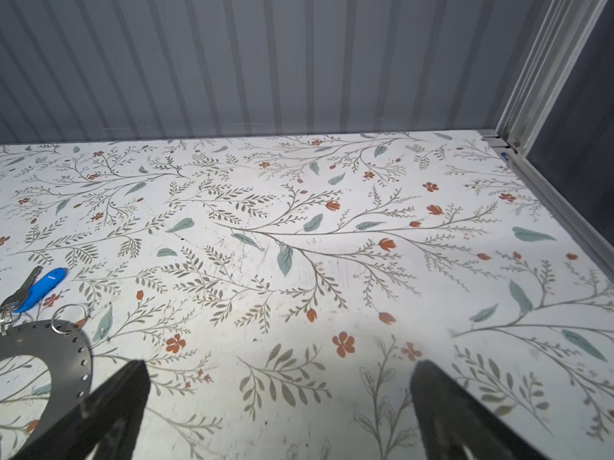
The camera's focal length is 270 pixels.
The blue tag seen at column 43, row 289 vs the surface at column 49, row 7: is the first one nearer the camera? Return a boolean. Answer: True
Note to self: check how much farther the surface at column 478, row 13 is from the camera than the surface at column 72, row 445. Give it in centimeters. Round it. Answer: About 31 centimetres.
Looking at this photo, is the surface at column 368, row 57 or the surface at column 505, row 343 farther from where the picture was taken? Answer: The surface at column 368, row 57.
If I'm looking through this camera, how far away is the surface at column 11, row 435? Give it in centimeters. Round it. Answer: About 16 centimetres.
